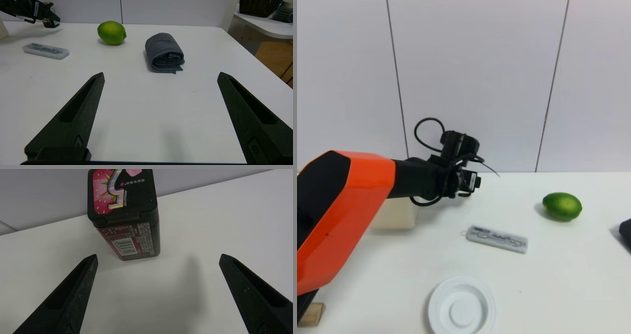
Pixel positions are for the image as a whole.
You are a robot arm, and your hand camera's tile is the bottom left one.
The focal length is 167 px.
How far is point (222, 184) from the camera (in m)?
0.194
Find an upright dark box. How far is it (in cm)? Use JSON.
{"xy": [124, 215], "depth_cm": 9.6}
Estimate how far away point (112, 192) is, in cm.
10.0
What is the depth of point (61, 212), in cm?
18.8
